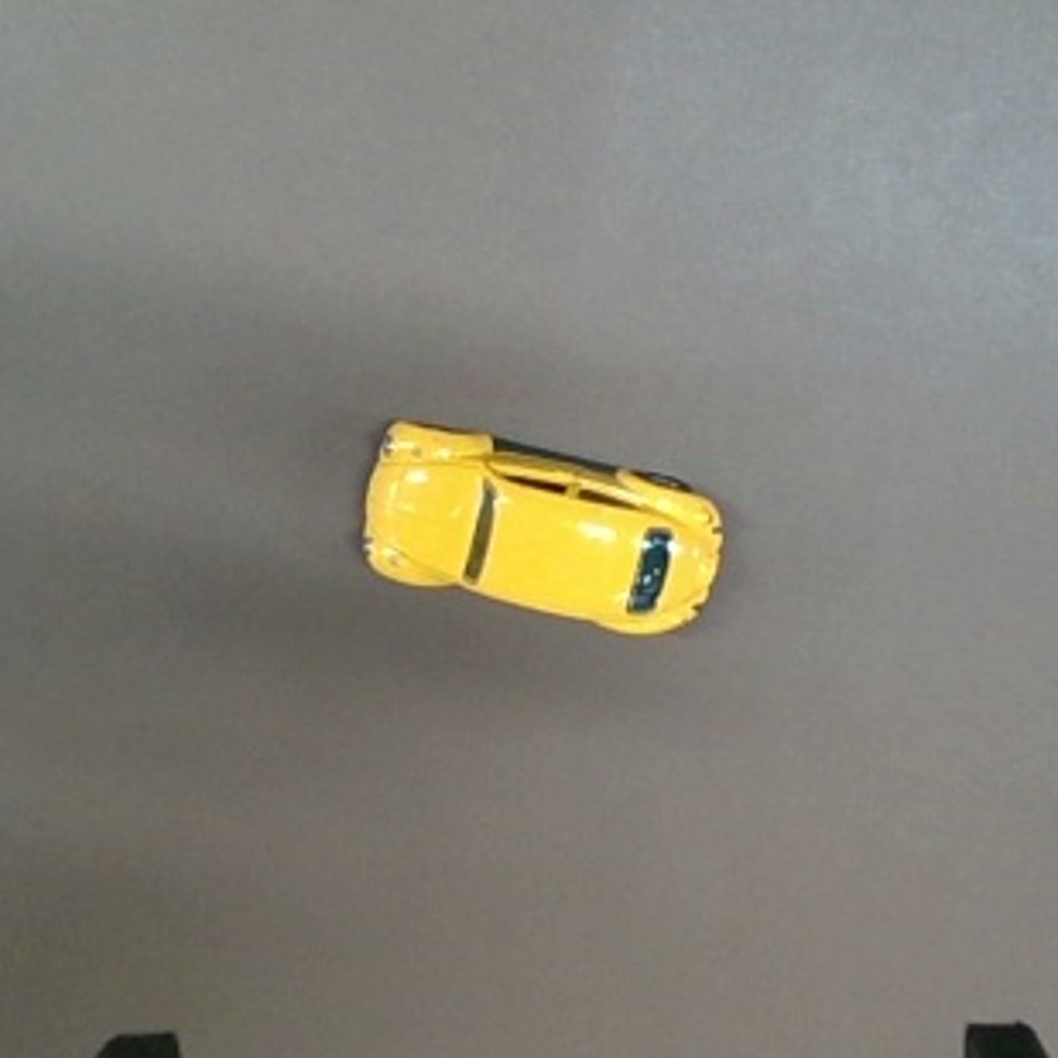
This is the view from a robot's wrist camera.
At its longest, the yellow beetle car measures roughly 104 millimetres.
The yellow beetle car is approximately 46 millimetres in width.
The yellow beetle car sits 368 millimetres from the camera.
